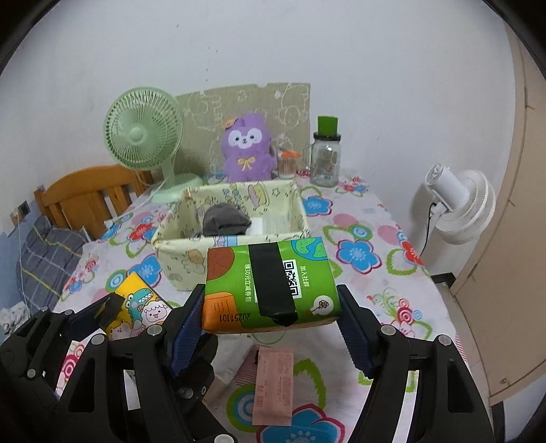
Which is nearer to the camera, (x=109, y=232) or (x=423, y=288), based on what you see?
(x=423, y=288)

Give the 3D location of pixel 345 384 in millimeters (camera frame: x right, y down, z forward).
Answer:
(81, 165, 174)

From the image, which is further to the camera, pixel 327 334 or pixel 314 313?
pixel 327 334

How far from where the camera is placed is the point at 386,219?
0.41 m

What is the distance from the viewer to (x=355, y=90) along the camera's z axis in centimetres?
49.0

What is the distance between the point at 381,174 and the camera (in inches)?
25.61

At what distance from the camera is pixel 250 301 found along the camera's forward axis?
100 mm

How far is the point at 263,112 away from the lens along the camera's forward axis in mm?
552

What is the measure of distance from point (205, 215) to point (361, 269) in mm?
262

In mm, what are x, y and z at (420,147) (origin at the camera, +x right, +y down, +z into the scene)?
(540, -310, 572)

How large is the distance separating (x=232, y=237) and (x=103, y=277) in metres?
0.31

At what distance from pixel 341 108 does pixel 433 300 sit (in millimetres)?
566

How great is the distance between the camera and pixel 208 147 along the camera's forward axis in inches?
24.23

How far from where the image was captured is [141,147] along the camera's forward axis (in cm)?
39.0

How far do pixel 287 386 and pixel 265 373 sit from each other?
0.03m

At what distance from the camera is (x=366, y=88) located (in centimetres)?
48.1

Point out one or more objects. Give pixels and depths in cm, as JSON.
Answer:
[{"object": "flowered tabletop", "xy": [368, 245], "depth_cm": 35.2}, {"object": "green tissue pack", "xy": [270, 282], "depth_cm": 10.7}, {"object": "pink slip", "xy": [274, 388], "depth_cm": 17.2}, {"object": "fabric bin", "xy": [177, 258], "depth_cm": 23.8}, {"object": "green fan", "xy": [143, 132], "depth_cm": 36.7}]

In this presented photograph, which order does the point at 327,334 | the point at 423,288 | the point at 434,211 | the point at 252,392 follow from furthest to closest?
the point at 434,211, the point at 423,288, the point at 327,334, the point at 252,392
